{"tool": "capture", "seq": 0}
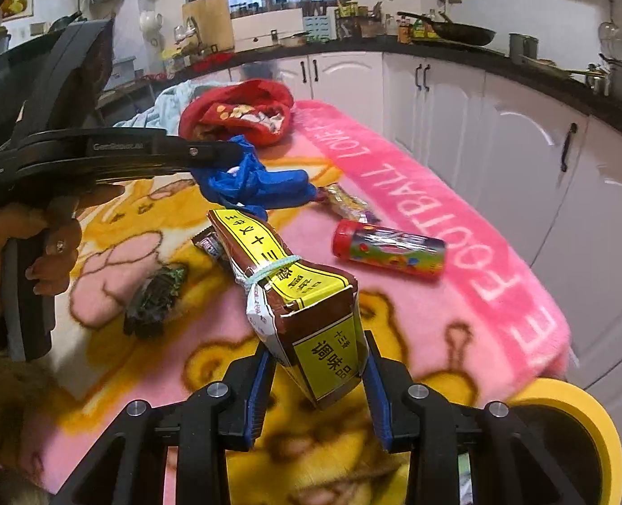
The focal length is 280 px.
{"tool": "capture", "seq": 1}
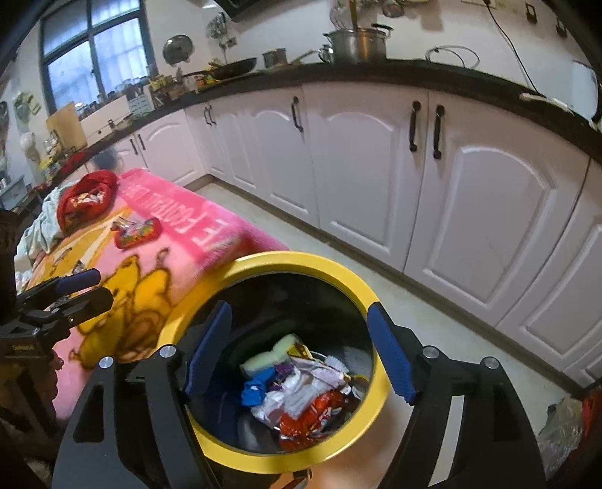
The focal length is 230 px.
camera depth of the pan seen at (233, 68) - 1023 millimetres
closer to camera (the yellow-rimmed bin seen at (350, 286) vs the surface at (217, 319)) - the surface at (217, 319)
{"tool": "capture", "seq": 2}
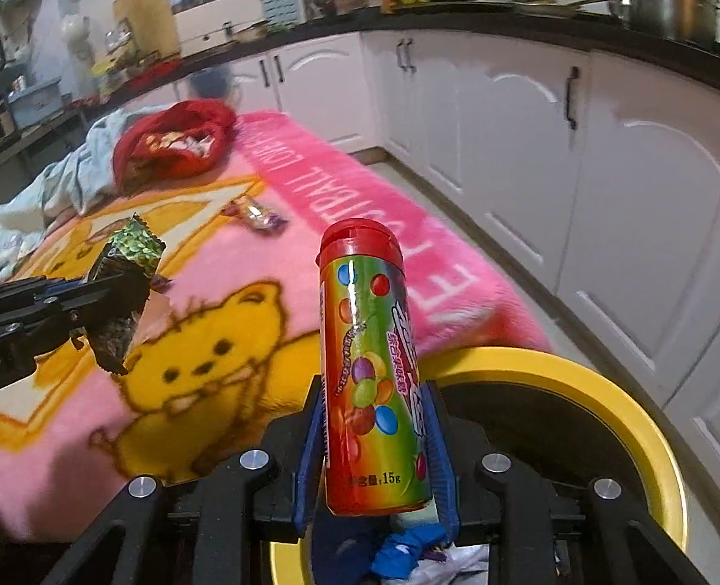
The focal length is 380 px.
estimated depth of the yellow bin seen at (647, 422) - 195 millimetres
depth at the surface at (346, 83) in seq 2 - 1497 millimetres
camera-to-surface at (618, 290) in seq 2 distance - 620 millimetres
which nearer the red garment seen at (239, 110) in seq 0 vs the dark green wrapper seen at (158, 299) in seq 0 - the dark green wrapper
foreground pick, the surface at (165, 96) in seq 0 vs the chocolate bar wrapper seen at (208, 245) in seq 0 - the chocolate bar wrapper seen at (208, 245) in seq 0
